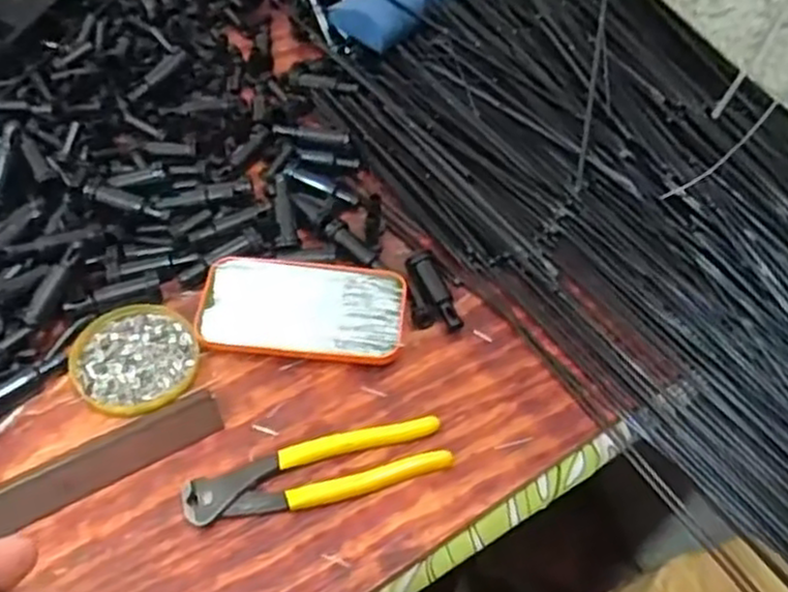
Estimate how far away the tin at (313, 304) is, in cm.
55.1
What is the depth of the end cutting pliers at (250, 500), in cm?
47.8
